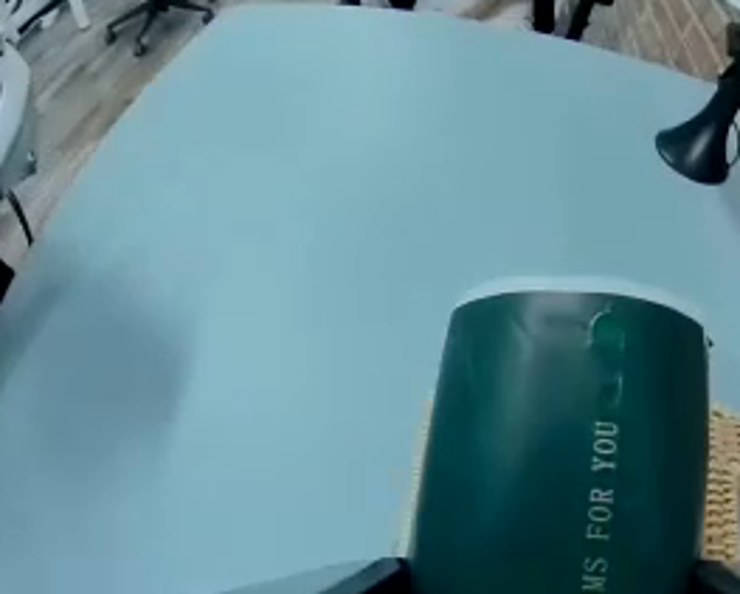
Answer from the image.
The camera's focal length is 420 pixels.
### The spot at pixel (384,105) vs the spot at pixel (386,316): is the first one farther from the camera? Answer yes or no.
yes

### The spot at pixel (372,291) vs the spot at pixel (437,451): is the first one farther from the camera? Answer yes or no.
yes

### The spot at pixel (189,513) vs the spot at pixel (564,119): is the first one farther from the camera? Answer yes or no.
no

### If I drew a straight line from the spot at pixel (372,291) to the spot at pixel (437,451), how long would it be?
24.9 cm

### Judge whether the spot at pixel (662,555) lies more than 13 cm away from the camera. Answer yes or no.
no

